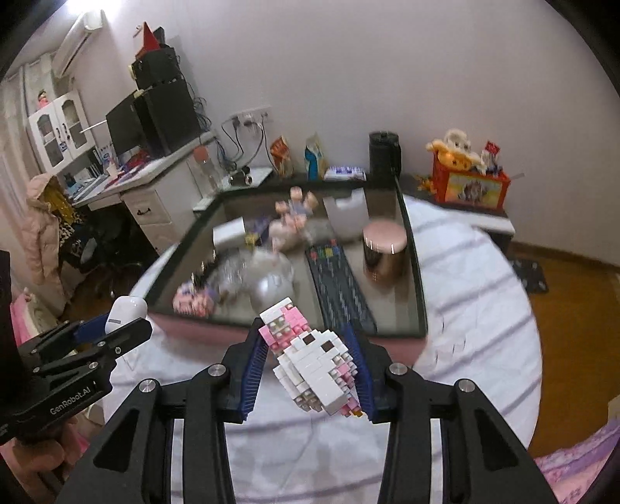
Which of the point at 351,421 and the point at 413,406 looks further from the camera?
the point at 351,421

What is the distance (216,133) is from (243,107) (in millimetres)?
239

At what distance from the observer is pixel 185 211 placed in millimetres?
1042

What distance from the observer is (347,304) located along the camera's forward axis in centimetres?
21.9

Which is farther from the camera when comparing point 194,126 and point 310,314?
point 194,126

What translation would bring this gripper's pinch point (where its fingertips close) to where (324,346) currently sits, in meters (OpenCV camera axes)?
(0.007, -0.004, -0.035)

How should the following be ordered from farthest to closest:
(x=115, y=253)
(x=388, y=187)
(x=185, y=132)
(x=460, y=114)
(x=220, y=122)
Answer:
(x=115, y=253) > (x=220, y=122) > (x=185, y=132) > (x=460, y=114) > (x=388, y=187)

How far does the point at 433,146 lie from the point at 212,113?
1113mm

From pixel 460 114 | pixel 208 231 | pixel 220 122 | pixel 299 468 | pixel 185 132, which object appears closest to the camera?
pixel 299 468

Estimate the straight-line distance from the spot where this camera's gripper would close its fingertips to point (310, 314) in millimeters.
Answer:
109

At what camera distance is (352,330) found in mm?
106

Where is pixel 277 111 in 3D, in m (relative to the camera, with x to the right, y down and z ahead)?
(-0.138, -0.747, 0.980)

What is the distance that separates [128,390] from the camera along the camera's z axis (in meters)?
0.20

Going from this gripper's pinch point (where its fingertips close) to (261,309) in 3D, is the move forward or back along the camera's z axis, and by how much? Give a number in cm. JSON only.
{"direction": "forward", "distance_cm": 8.4}

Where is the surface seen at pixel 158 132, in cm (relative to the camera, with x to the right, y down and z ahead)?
(-69.0, -62.2, 83.4)

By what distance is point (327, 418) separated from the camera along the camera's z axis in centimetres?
16.7

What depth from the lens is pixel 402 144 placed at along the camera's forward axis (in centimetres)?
93.2

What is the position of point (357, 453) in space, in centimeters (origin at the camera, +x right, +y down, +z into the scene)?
(4.0, 14.5, 14.1)

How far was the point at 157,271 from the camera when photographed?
334 mm

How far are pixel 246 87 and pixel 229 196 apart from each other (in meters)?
0.95

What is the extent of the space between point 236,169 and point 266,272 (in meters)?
1.23

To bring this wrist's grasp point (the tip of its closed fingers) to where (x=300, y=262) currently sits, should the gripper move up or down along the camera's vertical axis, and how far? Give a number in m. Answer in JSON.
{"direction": "up", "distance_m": 0.041}

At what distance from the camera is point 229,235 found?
322mm

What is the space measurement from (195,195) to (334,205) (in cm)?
104.3

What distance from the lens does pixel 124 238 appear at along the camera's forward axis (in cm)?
131.8

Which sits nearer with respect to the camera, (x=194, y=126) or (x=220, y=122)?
(x=194, y=126)
